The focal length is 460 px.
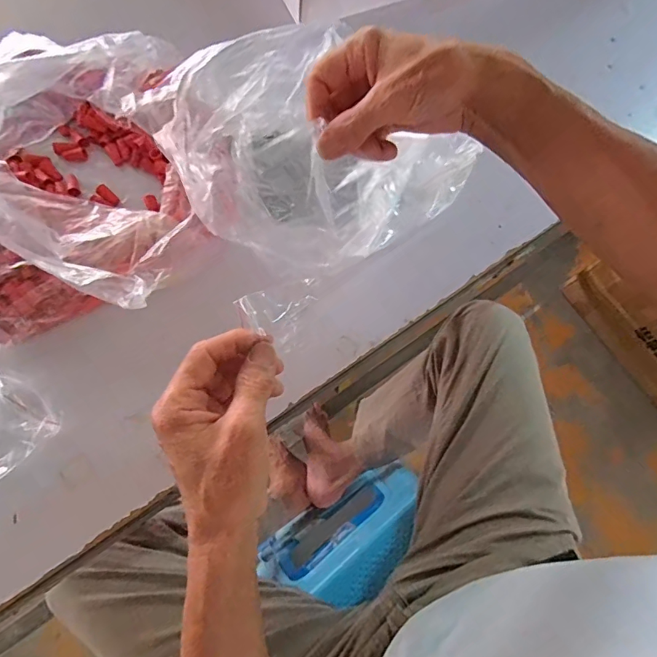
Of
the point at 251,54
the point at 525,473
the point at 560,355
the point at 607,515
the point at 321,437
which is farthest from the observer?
the point at 560,355

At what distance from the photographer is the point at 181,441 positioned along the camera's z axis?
0.270 metres

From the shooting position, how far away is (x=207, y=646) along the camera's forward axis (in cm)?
25.6

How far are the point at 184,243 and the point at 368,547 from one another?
0.441 metres

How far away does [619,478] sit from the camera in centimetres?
112.0

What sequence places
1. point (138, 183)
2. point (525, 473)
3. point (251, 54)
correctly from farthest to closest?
point (525, 473) > point (138, 183) > point (251, 54)

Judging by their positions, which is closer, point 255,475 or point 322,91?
point 255,475

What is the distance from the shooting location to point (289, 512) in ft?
2.729

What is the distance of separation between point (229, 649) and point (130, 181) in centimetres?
42.1

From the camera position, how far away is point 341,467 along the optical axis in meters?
0.833

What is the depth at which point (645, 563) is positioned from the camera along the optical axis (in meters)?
0.290

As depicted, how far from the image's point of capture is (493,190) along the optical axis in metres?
0.465

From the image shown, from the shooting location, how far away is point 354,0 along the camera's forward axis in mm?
486

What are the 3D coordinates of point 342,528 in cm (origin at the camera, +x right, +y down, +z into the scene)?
(2.2, 29.7, 67.9)

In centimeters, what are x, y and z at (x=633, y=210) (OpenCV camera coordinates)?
(20.0, -7.7, 29.9)

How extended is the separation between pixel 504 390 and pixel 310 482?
0.442 metres

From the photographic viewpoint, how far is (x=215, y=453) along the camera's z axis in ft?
0.870

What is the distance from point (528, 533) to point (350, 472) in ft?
1.238

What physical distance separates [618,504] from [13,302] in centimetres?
128.3

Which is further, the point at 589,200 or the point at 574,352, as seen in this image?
the point at 574,352

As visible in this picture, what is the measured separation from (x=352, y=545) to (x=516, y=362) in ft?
1.093

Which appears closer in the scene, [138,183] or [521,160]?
[521,160]

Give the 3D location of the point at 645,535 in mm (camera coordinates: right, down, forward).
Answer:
(740, 483, 1065)
